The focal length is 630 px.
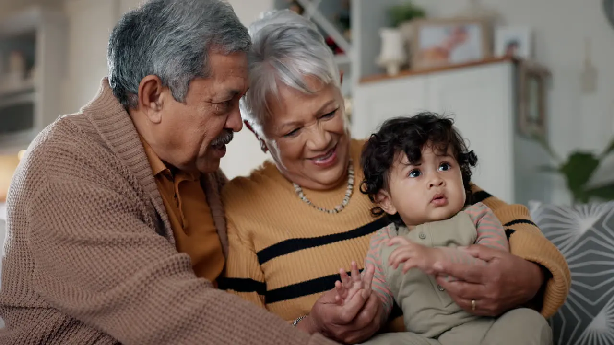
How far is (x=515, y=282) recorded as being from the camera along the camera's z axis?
130 centimetres

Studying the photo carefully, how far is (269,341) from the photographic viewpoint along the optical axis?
3.65ft

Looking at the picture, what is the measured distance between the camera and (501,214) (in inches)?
62.7

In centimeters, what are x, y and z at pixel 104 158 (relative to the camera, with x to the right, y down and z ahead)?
(-42, -3, 132)

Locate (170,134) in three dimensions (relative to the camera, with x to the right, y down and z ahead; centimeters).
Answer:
(-32, -9, 148)

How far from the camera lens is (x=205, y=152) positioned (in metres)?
1.54

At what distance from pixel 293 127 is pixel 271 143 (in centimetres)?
11

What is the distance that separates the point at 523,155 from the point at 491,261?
276cm

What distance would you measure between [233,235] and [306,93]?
17.1 inches

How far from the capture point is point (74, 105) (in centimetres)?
561

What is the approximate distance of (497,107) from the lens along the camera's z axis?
148 inches

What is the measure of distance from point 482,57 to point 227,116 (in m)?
2.99

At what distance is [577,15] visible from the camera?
409 cm

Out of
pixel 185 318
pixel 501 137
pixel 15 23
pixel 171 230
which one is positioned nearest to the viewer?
pixel 185 318

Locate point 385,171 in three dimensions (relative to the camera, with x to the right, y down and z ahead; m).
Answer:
(0.19, 0.00, 1.54)

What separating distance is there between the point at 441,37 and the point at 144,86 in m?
3.14

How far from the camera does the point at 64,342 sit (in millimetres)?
1267

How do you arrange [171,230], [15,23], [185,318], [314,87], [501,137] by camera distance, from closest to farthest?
[185,318] → [171,230] → [314,87] → [501,137] → [15,23]

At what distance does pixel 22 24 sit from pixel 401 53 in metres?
3.49

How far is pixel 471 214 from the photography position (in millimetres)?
1419

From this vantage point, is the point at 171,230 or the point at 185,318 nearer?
the point at 185,318

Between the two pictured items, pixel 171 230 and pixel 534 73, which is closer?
pixel 171 230

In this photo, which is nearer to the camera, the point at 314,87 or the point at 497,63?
the point at 314,87
